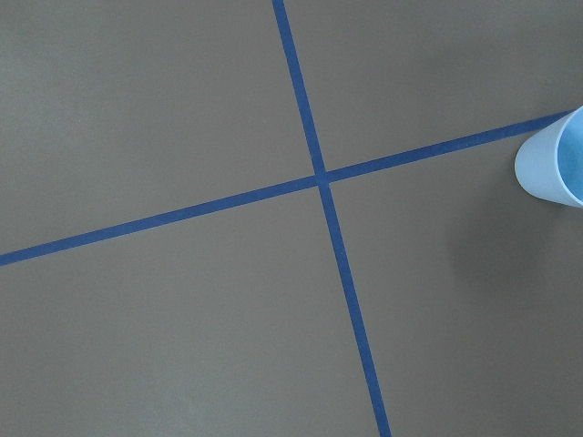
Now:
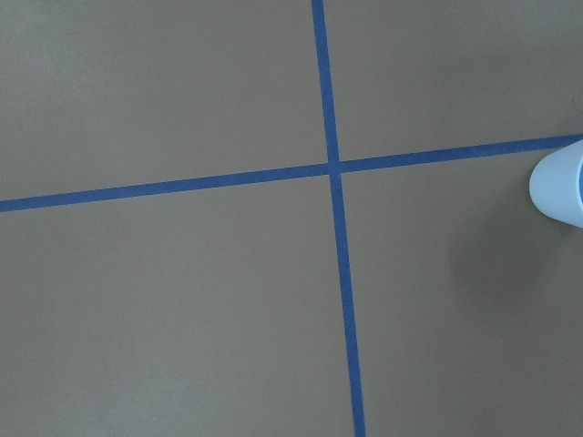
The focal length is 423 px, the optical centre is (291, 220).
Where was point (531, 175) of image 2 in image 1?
[515, 160]
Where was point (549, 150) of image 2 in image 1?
[529, 133]
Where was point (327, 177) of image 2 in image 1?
[316, 188]
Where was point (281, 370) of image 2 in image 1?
[297, 382]
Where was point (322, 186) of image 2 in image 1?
[313, 197]
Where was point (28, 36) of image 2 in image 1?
[13, 93]
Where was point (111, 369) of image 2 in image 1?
[132, 402]
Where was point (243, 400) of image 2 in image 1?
[264, 416]
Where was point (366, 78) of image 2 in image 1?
[341, 88]
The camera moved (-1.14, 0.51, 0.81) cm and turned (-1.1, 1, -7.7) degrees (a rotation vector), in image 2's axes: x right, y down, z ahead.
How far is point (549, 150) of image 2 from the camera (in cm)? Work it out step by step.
In image 1: (529, 133)
Lens distortion: small
With the camera's turn undone = (529, 133) rotated by (1.1, -1, 7.7) degrees = (530, 157)
Shift in x = 530 - 549 = -19 px
Pixels from centre = 530 - 291 = 239 px
Depth = (focal length * move right - pixels from centre * move ahead) / shift = (423 * (-1.14) - 239 * 0.81) / (-19) = (-482.22 - 193.59) / (-19) = -675.81 / (-19) = 35.6 cm
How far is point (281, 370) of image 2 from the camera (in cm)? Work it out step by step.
In image 1: (297, 382)
Lens distortion: small
With the camera's turn undone = (297, 382) rotated by (1.1, -1, 7.7) degrees = (269, 372)
Shift in x = 269 - 281 = -12 px
Pixels from centre = 269 - 291 = -22 px
Depth = (focal length * move right - pixels from centre * move ahead) / shift = (423 * (-1.14) - (-22) * 0.81) / (-12) = (-482.22 - (-17.82)) / (-12) = -464.4 / (-12) = 38.7 cm
